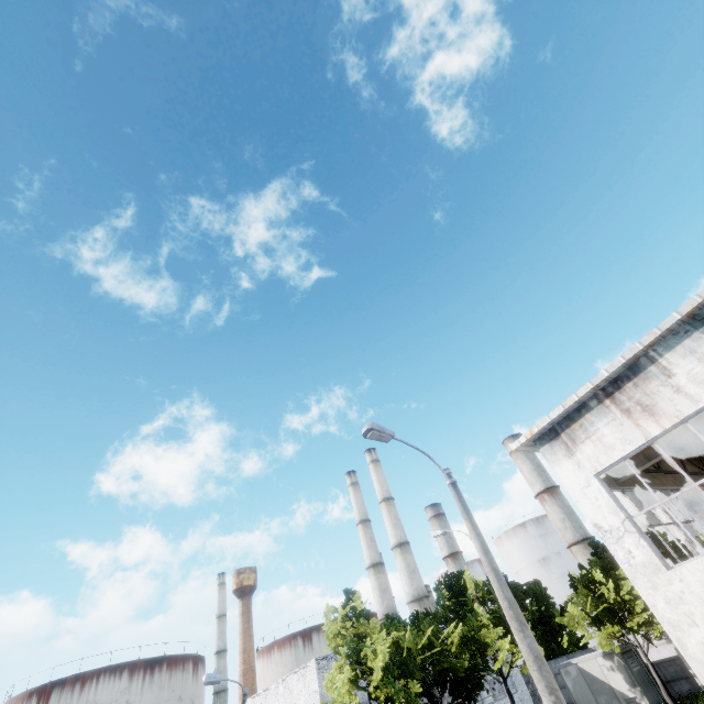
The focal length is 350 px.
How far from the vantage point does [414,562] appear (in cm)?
4509

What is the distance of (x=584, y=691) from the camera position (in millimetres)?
25578

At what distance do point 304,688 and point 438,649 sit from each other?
12.0 metres

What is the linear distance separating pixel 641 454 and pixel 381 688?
58.7 ft

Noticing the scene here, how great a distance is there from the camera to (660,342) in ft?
32.7

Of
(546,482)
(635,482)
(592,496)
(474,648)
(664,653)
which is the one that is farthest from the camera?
(546,482)

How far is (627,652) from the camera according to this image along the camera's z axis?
81.3 ft

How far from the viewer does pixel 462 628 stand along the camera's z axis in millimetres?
21703

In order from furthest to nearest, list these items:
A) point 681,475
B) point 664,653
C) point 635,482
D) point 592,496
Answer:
point 664,653
point 681,475
point 635,482
point 592,496

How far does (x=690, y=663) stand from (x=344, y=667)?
1695cm

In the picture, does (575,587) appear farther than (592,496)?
Yes

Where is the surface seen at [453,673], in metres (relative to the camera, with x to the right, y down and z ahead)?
(5.81, 18.38, 20.11)

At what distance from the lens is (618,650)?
76.8 ft

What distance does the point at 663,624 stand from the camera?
8820 mm

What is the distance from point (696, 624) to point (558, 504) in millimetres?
80547

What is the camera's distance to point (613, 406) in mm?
10664

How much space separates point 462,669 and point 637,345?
21.8 m

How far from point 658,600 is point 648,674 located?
997 inches

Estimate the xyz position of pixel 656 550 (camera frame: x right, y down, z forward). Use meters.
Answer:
(8.05, 5.26, 9.32)

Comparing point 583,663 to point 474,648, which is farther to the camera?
point 583,663

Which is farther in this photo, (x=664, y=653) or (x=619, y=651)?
(x=664, y=653)

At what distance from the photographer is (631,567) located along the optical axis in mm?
9562

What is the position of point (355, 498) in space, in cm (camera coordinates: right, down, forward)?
(62, 2381, 5706)
